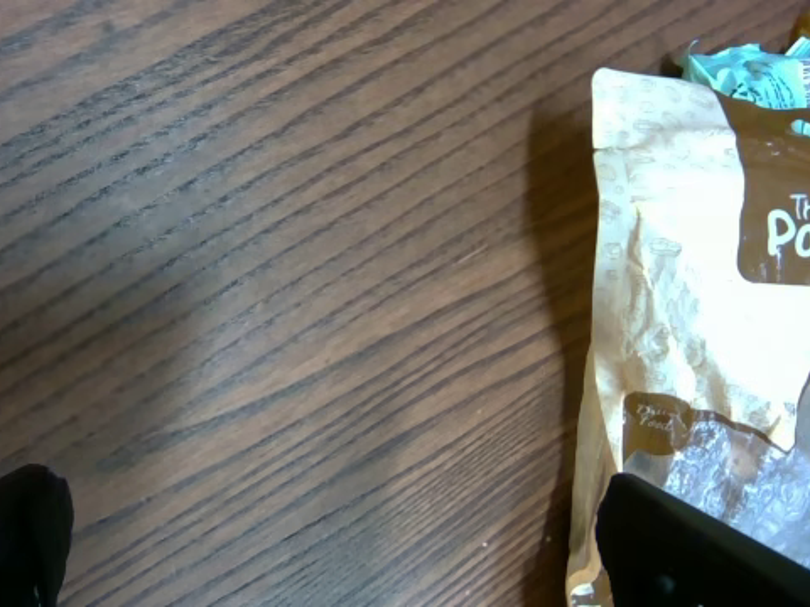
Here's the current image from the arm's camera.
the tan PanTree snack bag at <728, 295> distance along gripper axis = 7.5 centimeters.
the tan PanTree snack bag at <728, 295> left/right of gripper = Right.
